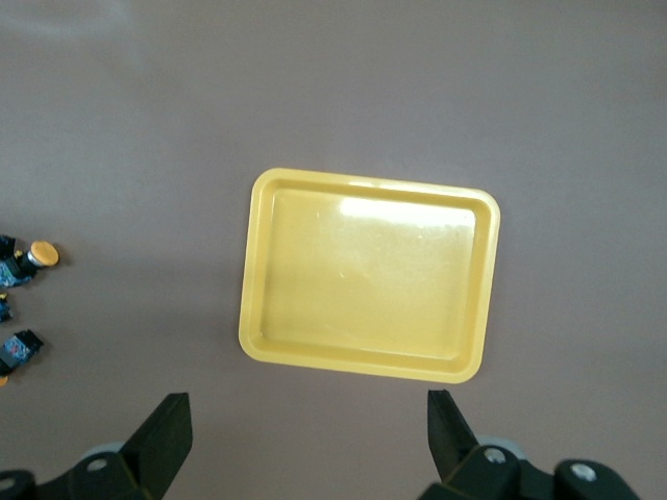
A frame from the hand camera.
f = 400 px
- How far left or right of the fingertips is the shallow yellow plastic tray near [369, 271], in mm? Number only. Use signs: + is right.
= +62
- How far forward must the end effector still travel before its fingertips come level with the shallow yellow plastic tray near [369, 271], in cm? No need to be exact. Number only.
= 40
